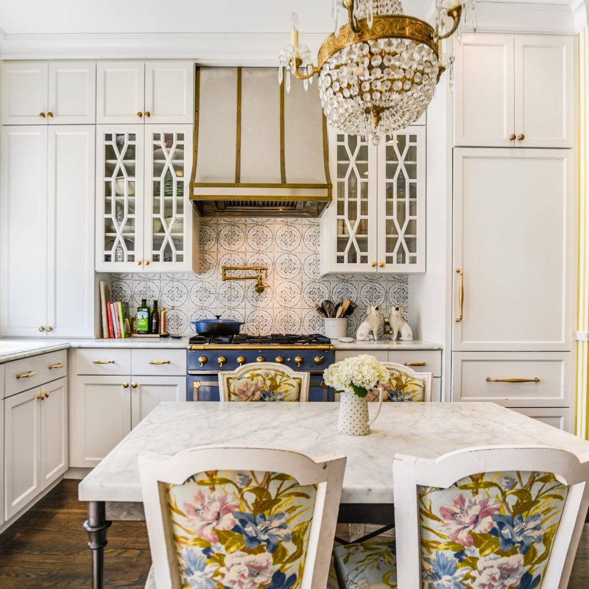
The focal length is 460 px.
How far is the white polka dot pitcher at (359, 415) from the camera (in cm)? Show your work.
Edges: (352, 392), (352, 435)
Physical span ~ 14.5 cm
Apparent span = 435 - 392 = 43 px
Depth = focal length * physical span / apparent span = 460 * 14.5 / 43 = 155.1 cm
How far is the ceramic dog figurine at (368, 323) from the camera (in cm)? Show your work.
Edges: (371, 304), (366, 340)
Physical span ~ 26.5 cm
Apparent span = sqrt((371 - 366)**2 + (340 - 304)**2) = 36 px
Depth = focal length * physical span / apparent span = 460 * 26.5 / 36 = 338.6 cm
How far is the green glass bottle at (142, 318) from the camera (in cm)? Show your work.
Edges: (142, 299), (142, 334)
Physical span ~ 26.3 cm
Apparent span = 334 - 299 = 35 px
Depth = focal length * physical span / apparent span = 460 * 26.3 / 35 = 345.7 cm
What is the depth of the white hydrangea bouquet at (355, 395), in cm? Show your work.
Edges: (359, 355), (359, 435)
Physical span ~ 26.6 cm
Apparent span = 435 - 355 = 80 px
Depth = focal length * physical span / apparent span = 460 * 26.6 / 80 = 152.9 cm
